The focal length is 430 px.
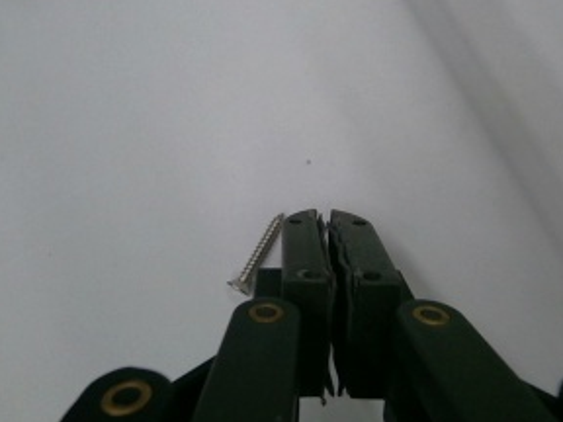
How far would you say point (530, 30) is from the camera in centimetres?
12.6

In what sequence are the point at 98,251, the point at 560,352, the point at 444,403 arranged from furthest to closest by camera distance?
the point at 98,251 > the point at 560,352 > the point at 444,403

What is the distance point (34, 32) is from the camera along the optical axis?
0.15 metres

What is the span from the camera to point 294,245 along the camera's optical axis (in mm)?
87

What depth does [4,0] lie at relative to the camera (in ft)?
0.50

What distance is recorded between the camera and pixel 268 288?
8.0 centimetres

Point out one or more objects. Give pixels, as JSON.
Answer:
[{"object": "small silver screw", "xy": [257, 258]}]

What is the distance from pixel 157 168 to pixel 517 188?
0.10 meters

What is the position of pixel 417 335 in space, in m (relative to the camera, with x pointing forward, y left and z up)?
(0.061, -0.020, -0.018)

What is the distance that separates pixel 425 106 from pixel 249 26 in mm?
62

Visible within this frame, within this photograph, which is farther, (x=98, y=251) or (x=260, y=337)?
(x=98, y=251)

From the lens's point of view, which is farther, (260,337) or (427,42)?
(427,42)

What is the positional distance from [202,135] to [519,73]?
0.10 m

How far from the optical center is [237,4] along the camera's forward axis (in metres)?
0.14

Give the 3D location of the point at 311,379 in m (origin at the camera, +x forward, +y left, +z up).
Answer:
(0.075, -0.005, -0.030)

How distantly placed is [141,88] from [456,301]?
0.11 m

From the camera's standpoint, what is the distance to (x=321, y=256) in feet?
0.27

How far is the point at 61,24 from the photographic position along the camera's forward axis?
0.15 metres
